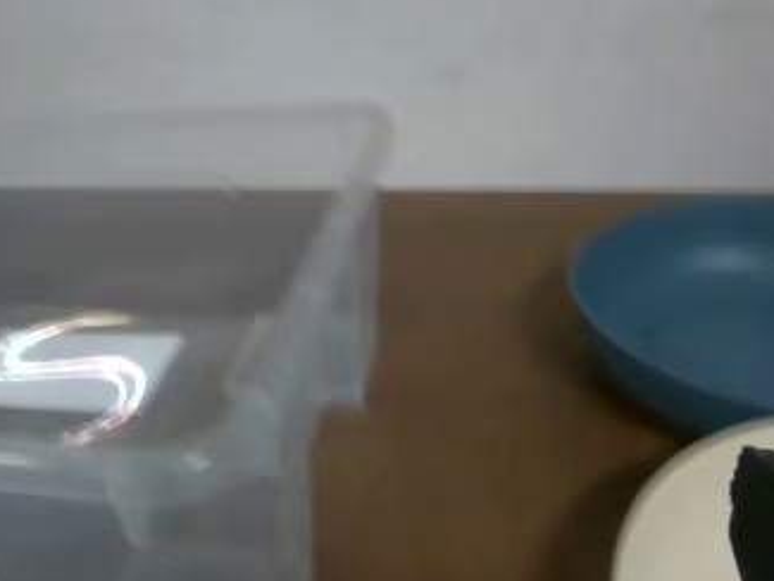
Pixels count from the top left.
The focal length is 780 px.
Operator: How much more must the gripper move forward for its fingers to be level with the blue plate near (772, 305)? Tell me briefly.
Robot: I'd say 310 mm.
Operator: Check: the blue plate lies to the left of the end effector? Answer yes or no.
Robot: no
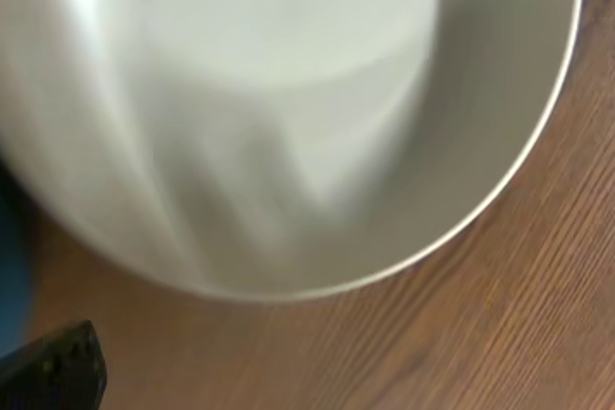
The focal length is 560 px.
Operator: How much more must the gripper move forward for its fingers to be level with the bowl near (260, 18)? Tell me briefly.
Robot: I'd say 152 mm.
Operator: Check: the bowl lies to the left of the end effector? Answer yes or no.
Robot: yes
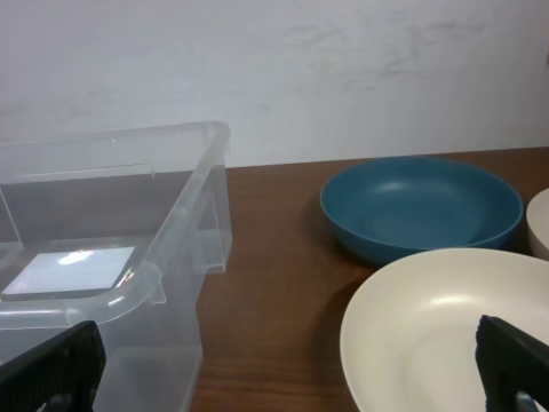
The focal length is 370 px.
Operator: How much more must the gripper move forward for its fingers to be level with the container near (73, 227)? Tell me briefly.
Robot: I'd say 335 mm.
Operator: Check: the container near (73, 227) lies to the left of the end effector? Answer yes or no.
Robot: yes
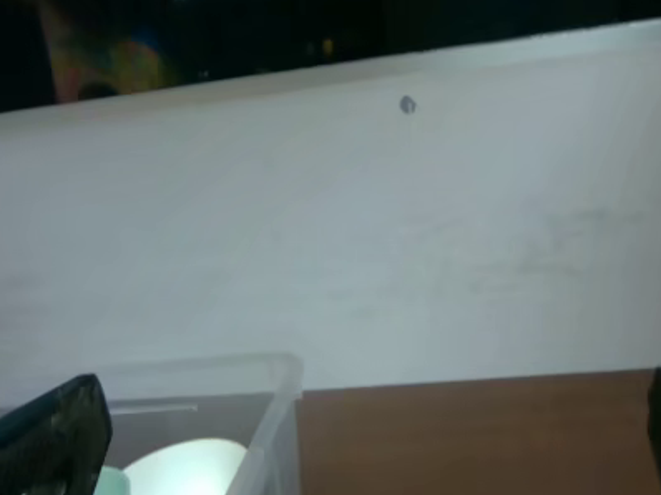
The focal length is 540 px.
Operator: How much more must the gripper move forward for its fingers to be level with the container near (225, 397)? Tell me briefly.
Robot: I'd say 270 mm.
Operator: Check: the container lies to the left of the end effector? Answer yes or no.
Robot: yes
